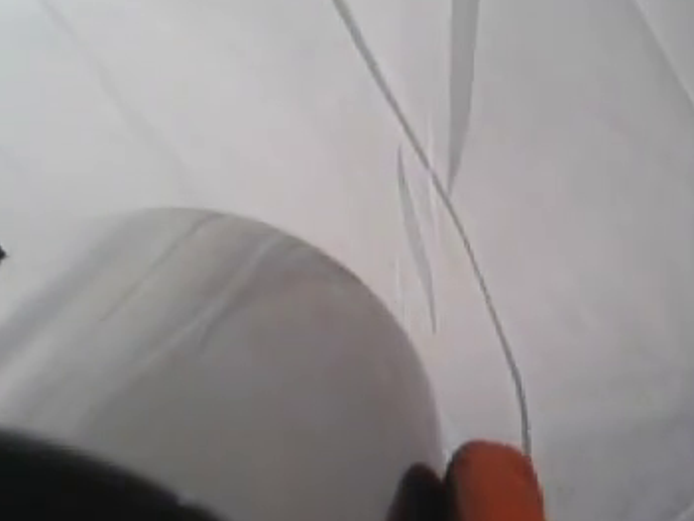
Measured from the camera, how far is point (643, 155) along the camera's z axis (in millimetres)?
473

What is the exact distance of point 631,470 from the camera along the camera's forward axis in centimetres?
59.0

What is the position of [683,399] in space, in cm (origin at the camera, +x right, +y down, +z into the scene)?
(19.2, 7.9, 54.4)

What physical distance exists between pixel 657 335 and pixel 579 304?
46 mm

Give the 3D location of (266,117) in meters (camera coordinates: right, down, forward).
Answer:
(-0.045, -0.080, 0.557)

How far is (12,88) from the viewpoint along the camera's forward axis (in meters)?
0.628

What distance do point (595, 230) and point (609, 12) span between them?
118 millimetres

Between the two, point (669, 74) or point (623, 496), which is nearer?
point (669, 74)

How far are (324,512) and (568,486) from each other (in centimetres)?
56.2

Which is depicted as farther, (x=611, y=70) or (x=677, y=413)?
(x=677, y=413)

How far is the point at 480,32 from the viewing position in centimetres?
47.5

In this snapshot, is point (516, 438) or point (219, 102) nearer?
point (219, 102)

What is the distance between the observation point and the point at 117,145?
0.617 m

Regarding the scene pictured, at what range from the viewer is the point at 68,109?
618 millimetres

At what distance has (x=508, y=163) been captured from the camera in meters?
0.507

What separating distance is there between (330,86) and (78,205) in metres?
0.220

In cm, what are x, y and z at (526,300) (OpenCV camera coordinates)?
(10.3, 2.3, 55.3)

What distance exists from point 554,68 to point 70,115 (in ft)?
1.012

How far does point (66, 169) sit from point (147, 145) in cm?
7.2

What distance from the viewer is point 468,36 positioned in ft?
1.571

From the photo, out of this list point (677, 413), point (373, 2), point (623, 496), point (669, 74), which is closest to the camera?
point (669, 74)

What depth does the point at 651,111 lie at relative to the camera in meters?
0.459

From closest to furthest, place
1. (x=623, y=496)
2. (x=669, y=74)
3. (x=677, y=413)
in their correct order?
(x=669, y=74) < (x=677, y=413) < (x=623, y=496)
